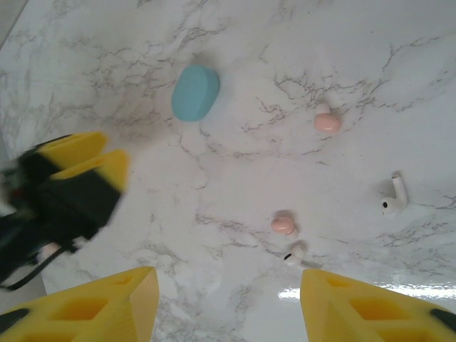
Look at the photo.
(1) The whitish earbud near (393, 206) sits toward which compass direction, west or east, if this photo was taken with the camera level and looking south?
Solution: west
(2) Which image half, left or right, should the arm drop a lid in so it is on the other side from the whitish earbud near (393, 206)?
Solution: left
